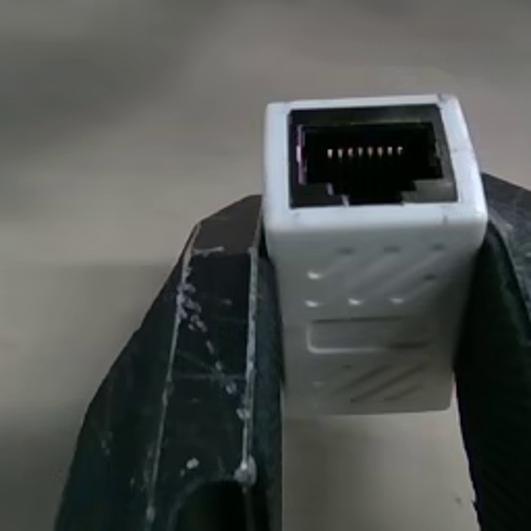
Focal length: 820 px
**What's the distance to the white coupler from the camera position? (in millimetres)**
77 mm

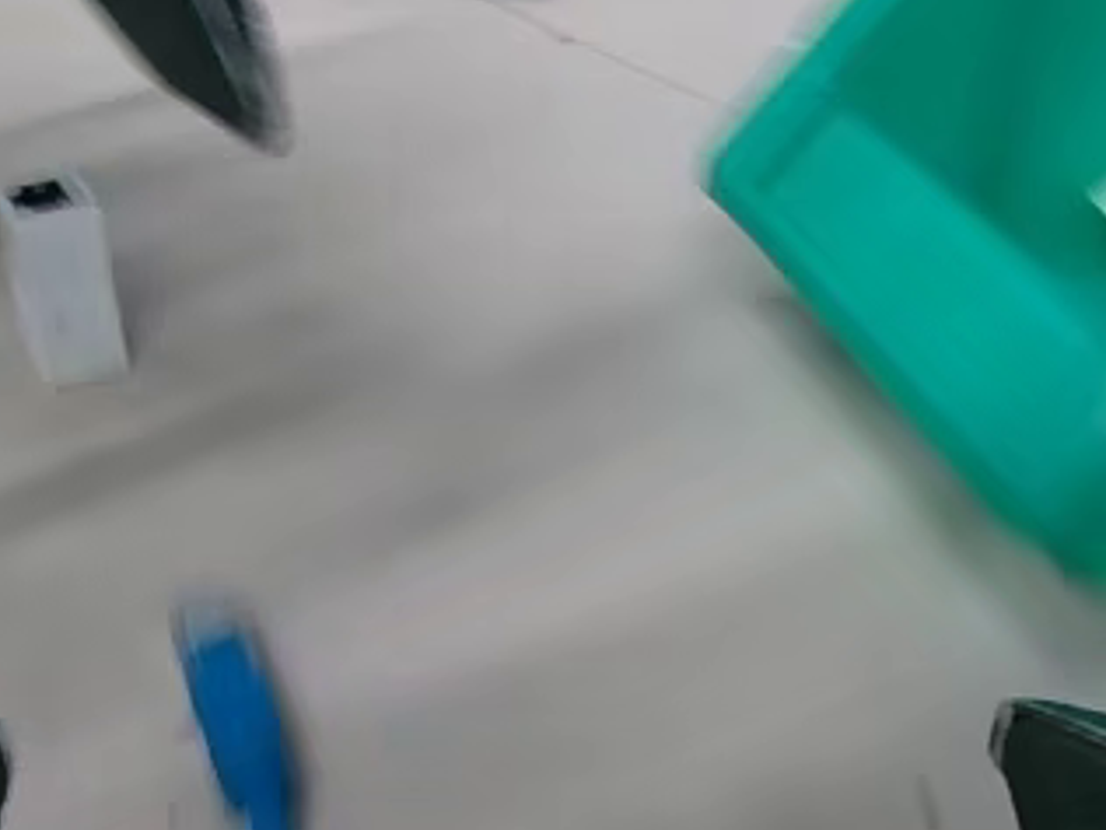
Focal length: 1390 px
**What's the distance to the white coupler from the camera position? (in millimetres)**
254 mm

